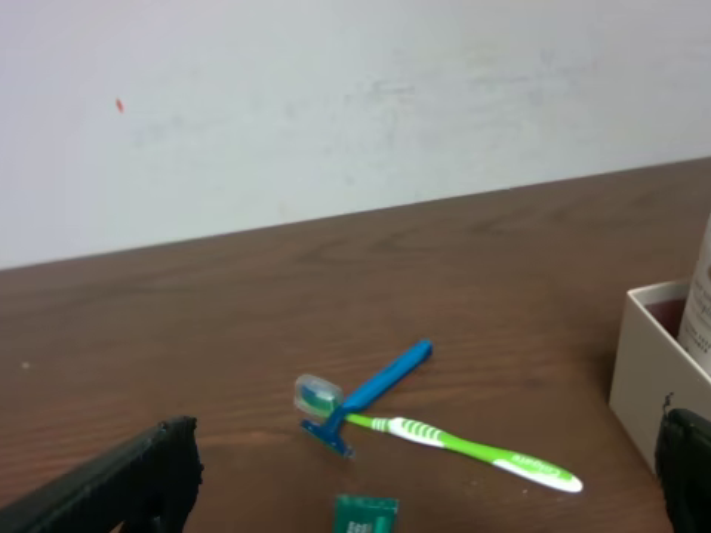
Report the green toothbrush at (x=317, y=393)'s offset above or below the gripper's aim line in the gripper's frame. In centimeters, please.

down by 14.3 cm

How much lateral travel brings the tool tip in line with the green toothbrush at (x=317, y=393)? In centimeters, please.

left by 6.7 cm

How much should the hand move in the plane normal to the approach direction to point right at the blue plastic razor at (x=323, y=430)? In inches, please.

left by 2.4 in, then down by 6.1 in

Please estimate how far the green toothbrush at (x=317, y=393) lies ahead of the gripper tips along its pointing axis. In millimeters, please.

179 mm

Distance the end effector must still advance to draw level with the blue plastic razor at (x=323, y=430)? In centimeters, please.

15.8 cm

